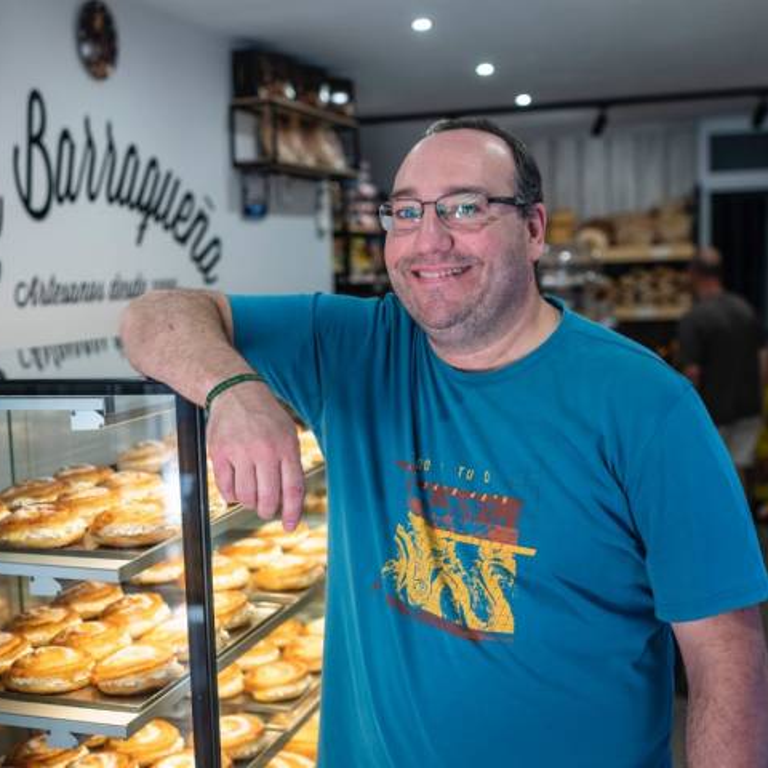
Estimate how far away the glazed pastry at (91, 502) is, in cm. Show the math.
Edges: (54, 502), (119, 499)
Real size ≈ 13.2 cm
Size in pixels = sqrt((119 - 54)^2 + (502 - 499)^2) = 65 px
Focal length ≈ 1050 px
Depth = focal length * real size / size in pixels = 1050 * 13.2 / 65 = 213.2 cm
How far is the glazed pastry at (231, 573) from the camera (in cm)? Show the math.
Edges: (212, 573), (250, 573)
Real size ≈ 9.2 cm
Size in pixels = 250 - 212 = 38 px
Depth = focal length * real size / size in pixels = 1050 * 9.2 / 38 = 254.2 cm
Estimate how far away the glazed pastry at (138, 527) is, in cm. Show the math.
Edges: (90, 526), (177, 525)
Real size ≈ 16.5 cm
Size in pixels = sqrt((177 - 90)^2 + (526 - 525)^2) = 87 px
Depth = focal length * real size / size in pixels = 1050 * 16.5 / 87 = 199.1 cm
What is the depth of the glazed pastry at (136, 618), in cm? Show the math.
Edges: (113, 626), (159, 594)
Real size ≈ 11.4 cm
Size in pixels = sqrt((159 - 113)^2 + (626 - 594)^2) = 56 px
Depth = focal length * real size / size in pixels = 1050 * 11.4 / 56 = 213.8 cm
